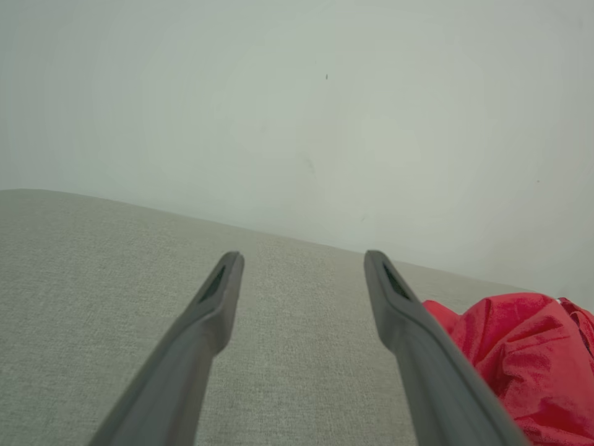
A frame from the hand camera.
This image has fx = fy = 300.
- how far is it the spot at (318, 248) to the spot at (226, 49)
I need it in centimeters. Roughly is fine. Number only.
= 37
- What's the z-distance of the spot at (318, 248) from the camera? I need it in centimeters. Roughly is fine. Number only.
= 45
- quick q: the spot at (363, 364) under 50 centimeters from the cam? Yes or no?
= yes
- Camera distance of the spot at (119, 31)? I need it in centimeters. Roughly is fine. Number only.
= 47
